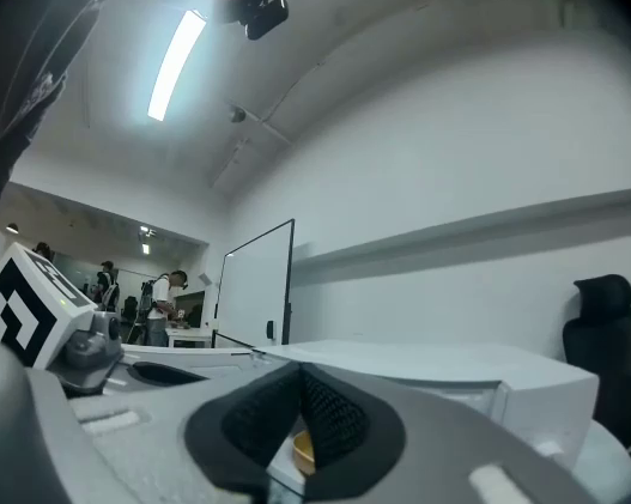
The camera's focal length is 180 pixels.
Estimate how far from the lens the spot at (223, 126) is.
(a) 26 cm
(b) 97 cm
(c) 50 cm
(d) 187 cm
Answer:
d
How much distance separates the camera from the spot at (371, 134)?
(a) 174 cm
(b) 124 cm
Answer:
b
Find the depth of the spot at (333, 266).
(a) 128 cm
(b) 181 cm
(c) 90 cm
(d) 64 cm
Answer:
a
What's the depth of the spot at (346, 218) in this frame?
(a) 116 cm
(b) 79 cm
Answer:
a
